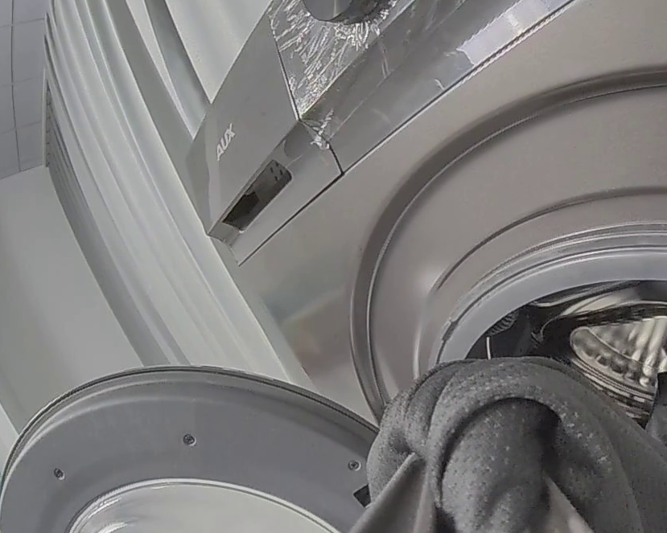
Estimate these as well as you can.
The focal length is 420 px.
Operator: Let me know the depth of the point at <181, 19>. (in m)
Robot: 1.232
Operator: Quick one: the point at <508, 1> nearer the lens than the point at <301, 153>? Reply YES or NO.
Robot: YES.
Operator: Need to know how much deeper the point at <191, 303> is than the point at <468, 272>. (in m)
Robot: 1.400
